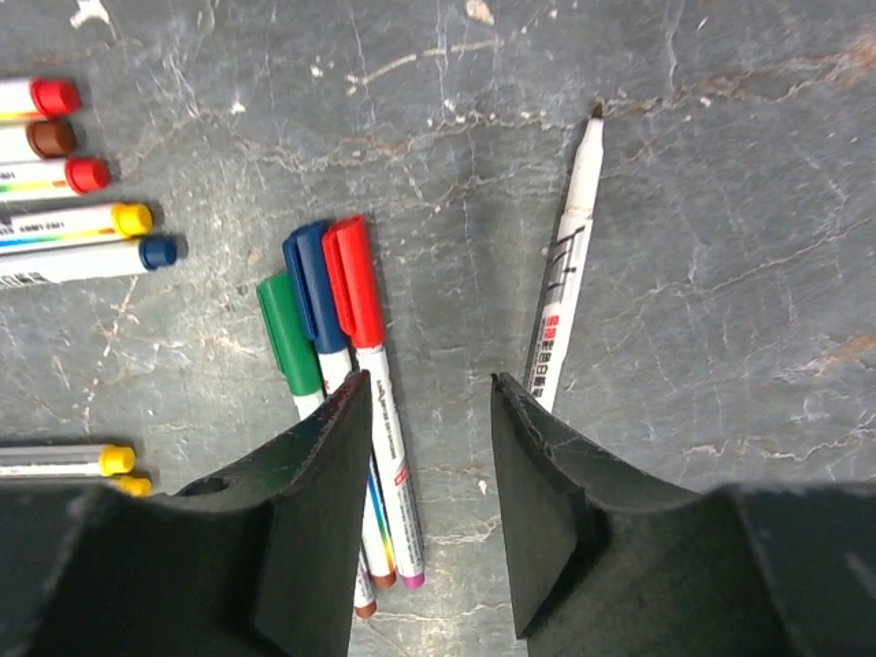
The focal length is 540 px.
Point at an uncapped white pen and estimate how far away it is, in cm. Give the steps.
Location: (564, 281)
Endpoints: (551, 253), (585, 260)
Apparent span = √((585 - 551)² + (260 - 253)²) = 35 px
Real span ≈ 1.1 cm
Depth = focal length × real span / apparent span = 540 × 1.1 / 35 = 17.0 cm
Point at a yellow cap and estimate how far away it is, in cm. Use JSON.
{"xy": [132, 218], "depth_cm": 15.9}
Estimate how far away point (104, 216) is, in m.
0.158
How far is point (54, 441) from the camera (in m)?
0.192
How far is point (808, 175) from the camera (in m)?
0.173
